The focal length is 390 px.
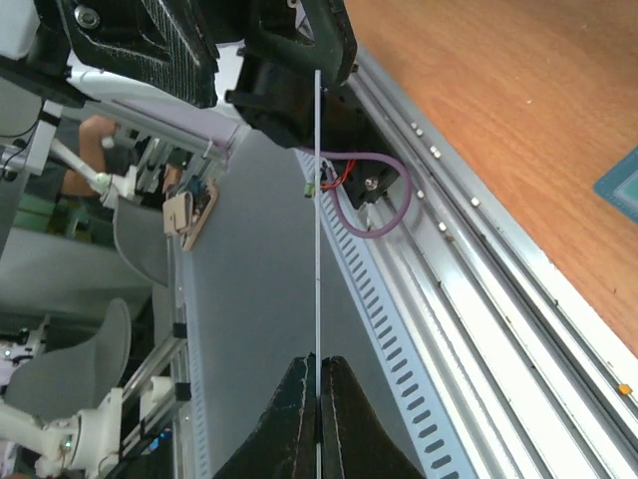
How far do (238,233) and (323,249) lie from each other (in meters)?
0.233

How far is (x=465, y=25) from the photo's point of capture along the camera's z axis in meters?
0.377

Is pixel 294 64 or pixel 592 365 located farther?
pixel 592 365

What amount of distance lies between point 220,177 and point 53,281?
2.905 meters

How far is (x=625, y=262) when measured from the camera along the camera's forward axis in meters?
0.232

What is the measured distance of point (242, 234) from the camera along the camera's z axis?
63.4cm

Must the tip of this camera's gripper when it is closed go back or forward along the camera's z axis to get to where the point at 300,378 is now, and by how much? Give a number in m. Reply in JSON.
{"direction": "back", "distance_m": 0.017}

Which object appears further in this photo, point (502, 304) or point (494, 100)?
point (494, 100)

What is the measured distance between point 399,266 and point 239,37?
254 mm

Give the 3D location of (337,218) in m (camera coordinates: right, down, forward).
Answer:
(0.024, -0.021, 0.451)

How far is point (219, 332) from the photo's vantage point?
2.014 ft

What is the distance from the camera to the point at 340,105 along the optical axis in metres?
0.429

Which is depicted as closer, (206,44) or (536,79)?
(206,44)

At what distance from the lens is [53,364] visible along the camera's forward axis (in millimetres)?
1364

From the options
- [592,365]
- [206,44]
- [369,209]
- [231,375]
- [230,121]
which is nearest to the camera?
[206,44]

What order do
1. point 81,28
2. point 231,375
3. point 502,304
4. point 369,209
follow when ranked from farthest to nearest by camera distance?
point 231,375 → point 369,209 → point 502,304 → point 81,28

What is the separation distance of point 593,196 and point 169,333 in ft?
2.201

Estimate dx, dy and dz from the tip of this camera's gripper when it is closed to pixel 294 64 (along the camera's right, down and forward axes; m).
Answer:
(-0.008, -0.094, 0.041)

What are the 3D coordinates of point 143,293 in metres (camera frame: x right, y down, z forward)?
(-1.475, 0.487, 3.327)

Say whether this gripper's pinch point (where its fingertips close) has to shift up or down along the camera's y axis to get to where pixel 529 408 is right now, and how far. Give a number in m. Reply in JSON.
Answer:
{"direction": "down", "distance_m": 0.078}

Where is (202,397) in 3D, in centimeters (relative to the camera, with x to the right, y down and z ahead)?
(-17.6, 25.0, 60.6)

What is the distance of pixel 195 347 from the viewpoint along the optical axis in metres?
0.667

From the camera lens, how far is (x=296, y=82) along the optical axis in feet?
1.195

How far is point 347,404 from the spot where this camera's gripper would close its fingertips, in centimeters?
3.0

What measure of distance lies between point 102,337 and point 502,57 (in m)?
1.486

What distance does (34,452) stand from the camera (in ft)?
2.620

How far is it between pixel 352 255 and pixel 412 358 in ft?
0.418
